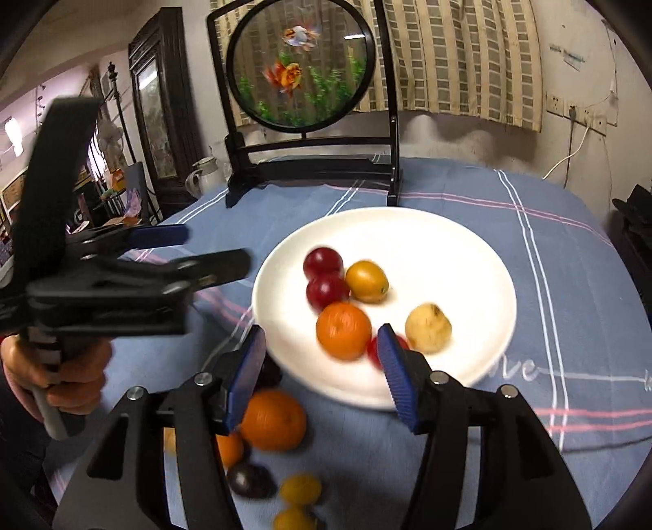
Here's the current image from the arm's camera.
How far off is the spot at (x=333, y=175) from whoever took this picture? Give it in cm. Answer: 45.3 cm
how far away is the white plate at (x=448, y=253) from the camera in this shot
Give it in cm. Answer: 26.6 cm
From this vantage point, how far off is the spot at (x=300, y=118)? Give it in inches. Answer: 16.0 in
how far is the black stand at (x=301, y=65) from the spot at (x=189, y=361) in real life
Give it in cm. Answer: 47.2 cm
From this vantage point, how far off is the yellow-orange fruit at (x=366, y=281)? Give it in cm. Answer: 22.0 cm
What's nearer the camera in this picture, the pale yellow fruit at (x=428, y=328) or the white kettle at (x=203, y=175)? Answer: the pale yellow fruit
